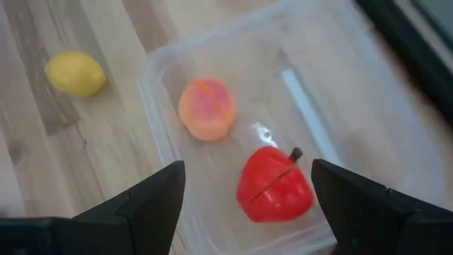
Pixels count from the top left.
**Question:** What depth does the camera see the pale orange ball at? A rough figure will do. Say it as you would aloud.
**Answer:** nineteen centimetres

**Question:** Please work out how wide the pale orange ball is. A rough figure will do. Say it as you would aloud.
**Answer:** five centimetres

